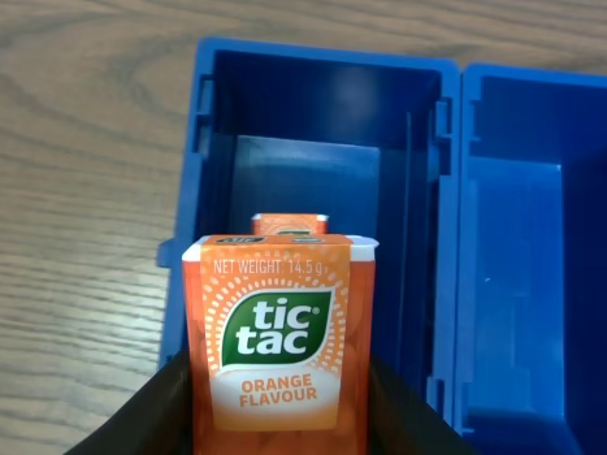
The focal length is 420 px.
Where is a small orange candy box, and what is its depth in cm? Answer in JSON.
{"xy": [278, 287], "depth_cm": 7.9}
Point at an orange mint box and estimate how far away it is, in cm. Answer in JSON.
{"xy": [271, 222], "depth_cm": 20.6}
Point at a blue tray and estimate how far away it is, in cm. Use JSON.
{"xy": [524, 202], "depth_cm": 22.8}
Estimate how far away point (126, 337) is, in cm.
21.8
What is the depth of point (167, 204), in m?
0.230
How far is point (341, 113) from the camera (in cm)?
19.7
